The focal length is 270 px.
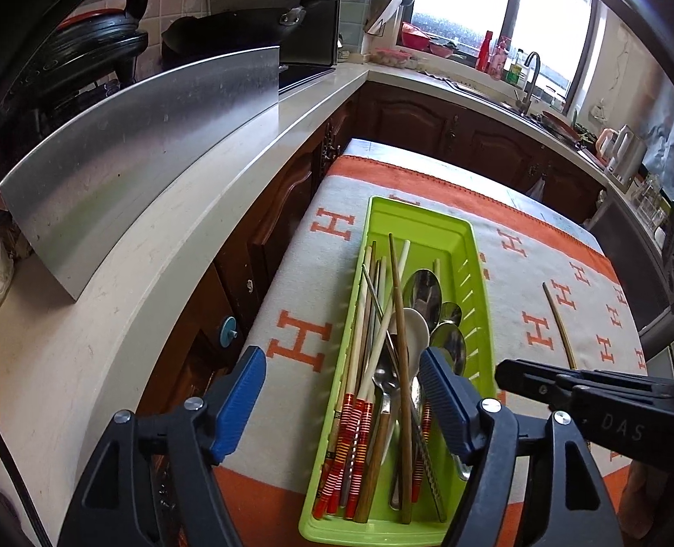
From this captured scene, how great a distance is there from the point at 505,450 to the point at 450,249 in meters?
0.270

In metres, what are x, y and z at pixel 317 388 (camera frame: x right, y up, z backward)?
(-0.015, -0.087, -0.189)

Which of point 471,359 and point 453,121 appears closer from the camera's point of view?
point 471,359

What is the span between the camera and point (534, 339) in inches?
9.28

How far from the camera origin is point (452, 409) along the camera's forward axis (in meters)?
0.075

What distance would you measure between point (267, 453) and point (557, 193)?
123.4cm

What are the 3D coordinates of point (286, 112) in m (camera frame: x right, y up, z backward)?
(-0.065, 0.206, -0.292)

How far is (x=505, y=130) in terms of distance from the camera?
701 mm

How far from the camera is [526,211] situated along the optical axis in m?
0.423

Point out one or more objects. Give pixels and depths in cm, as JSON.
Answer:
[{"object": "lime green utensil tray", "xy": [465, 232], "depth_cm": 27.4}, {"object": "steel splash panel", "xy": [146, 132], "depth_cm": 12.8}, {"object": "dark brown chopstick", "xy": [400, 332], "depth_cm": 19.1}, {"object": "pale countertop", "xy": [124, 293], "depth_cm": 11.1}]

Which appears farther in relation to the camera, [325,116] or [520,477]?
[325,116]

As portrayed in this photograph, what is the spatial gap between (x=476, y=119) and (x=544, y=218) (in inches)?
19.72

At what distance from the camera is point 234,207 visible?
0.629 feet

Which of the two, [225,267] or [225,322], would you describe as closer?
[225,267]

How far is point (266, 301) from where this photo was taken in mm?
236

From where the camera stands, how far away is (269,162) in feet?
0.755

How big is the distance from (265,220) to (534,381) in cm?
34.0

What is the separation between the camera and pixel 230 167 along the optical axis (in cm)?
19.4
